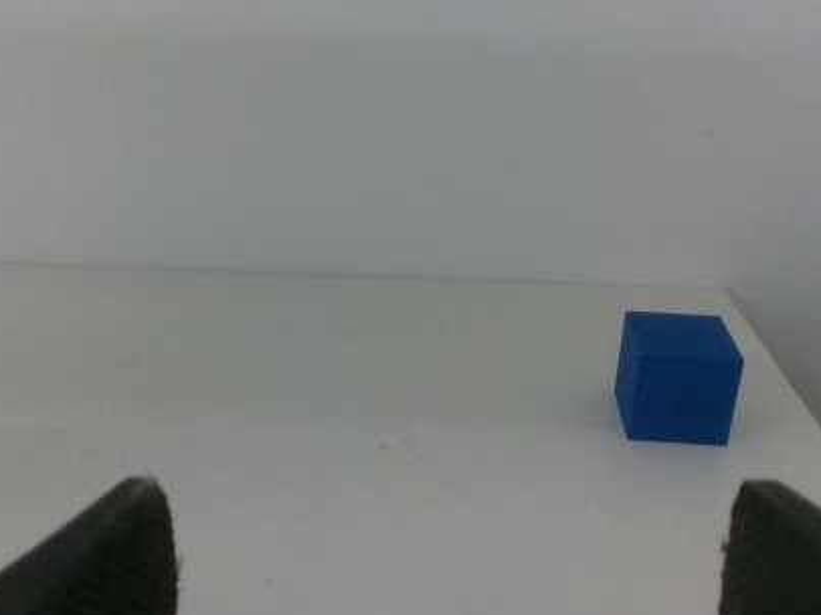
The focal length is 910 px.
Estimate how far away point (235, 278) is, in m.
0.67
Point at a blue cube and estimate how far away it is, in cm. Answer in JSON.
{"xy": [680, 377], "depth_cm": 46.7}
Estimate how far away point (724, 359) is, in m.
0.46
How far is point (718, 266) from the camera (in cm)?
69.1
